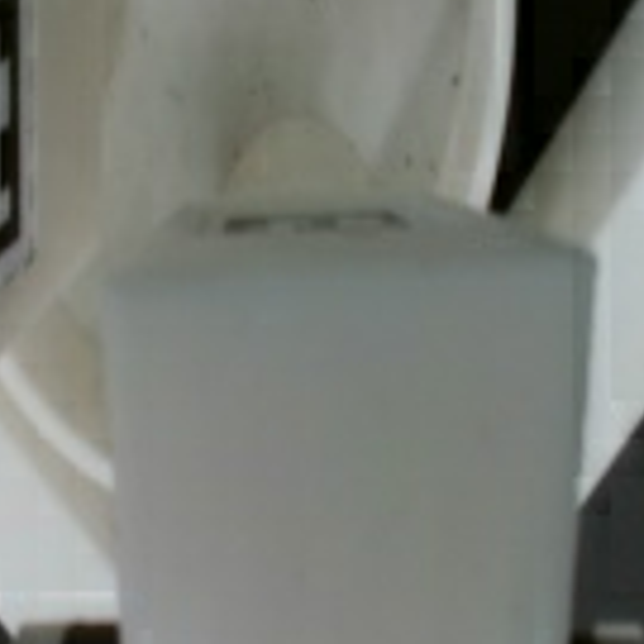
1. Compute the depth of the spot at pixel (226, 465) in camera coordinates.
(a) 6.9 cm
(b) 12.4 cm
a
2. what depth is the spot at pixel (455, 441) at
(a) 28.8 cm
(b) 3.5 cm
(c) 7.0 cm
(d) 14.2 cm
c
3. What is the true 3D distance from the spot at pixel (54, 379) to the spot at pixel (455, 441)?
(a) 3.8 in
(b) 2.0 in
a
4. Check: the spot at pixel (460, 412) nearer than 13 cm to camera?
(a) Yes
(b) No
a
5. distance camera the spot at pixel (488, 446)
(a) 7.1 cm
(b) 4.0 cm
a
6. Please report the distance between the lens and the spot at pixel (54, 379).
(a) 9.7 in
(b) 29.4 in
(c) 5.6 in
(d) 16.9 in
c
